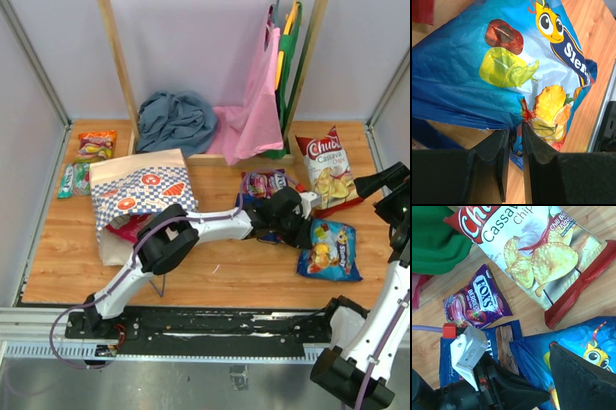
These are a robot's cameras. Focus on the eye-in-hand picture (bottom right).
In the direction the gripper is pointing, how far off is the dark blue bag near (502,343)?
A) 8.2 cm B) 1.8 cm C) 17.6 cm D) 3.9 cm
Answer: C) 17.6 cm
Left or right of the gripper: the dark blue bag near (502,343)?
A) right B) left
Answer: A) right
